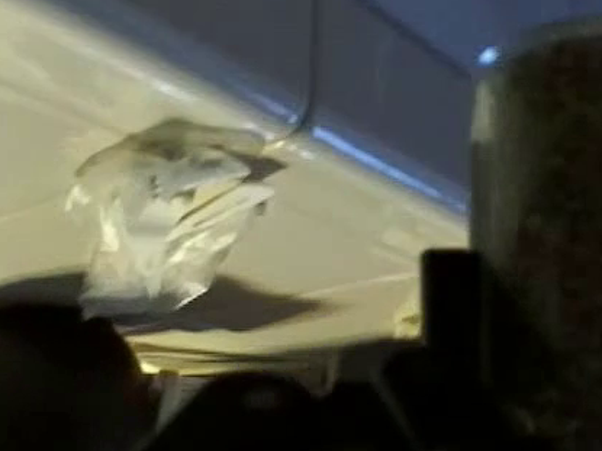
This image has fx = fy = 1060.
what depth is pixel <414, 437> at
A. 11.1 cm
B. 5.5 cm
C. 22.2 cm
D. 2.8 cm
A
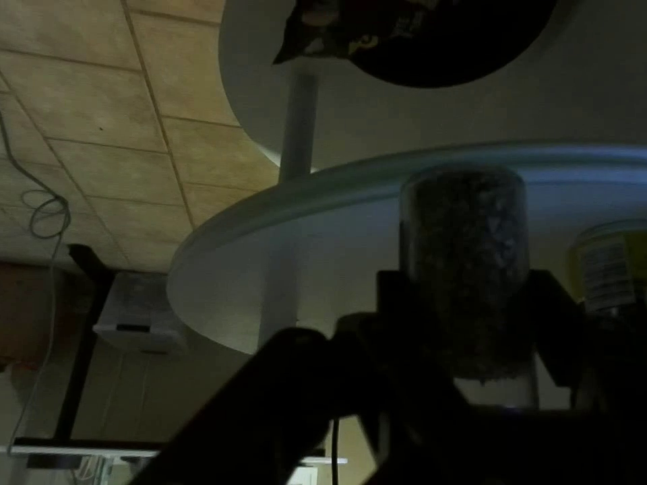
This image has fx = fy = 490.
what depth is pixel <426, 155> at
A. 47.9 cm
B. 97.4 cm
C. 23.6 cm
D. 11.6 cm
C
